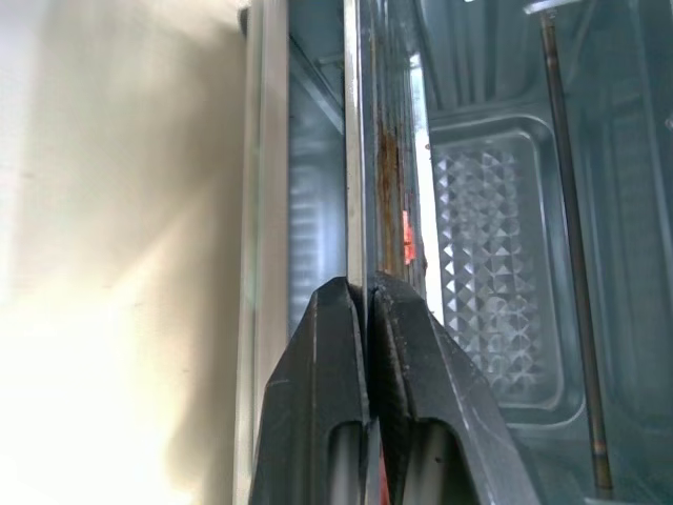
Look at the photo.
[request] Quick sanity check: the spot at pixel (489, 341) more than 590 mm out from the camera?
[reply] No.
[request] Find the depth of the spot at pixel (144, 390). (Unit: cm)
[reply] 16.2 cm.
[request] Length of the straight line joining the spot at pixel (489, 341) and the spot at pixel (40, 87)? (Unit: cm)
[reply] 28.8 cm.
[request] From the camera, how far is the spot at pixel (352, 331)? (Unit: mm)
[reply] 70 mm.
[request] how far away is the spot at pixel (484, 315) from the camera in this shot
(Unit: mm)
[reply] 271 mm.
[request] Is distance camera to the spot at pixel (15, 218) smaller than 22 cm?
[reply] Yes.
